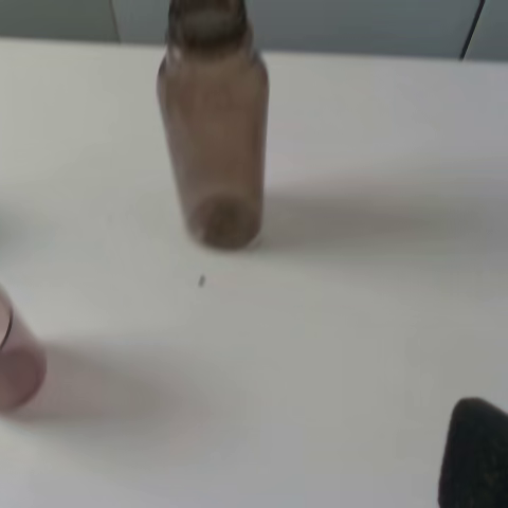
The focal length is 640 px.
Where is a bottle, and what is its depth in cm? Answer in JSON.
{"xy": [213, 78], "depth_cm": 35.4}
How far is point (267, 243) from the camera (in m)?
0.502
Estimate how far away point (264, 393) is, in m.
0.438
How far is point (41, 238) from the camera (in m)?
0.522
